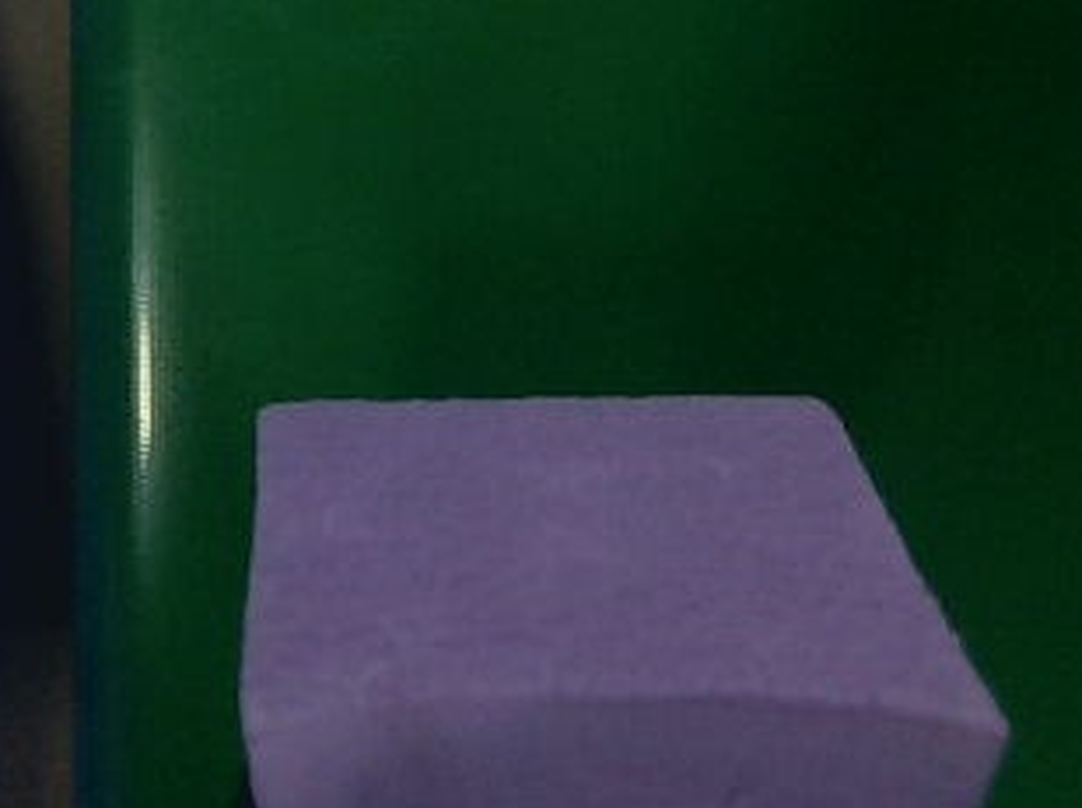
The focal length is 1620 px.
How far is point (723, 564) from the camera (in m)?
0.138
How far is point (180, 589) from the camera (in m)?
0.233
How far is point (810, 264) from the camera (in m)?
0.233
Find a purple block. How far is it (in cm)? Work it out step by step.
Location: (618, 708)
Opposite edges: (246, 732), (1003, 732)
Size in the image = 1003 − 246 = 757 px
True size ≈ 5.7 cm
Distance = focal length × true size / size in the image = 1620 × 5.7 / 757 = 12.2 cm
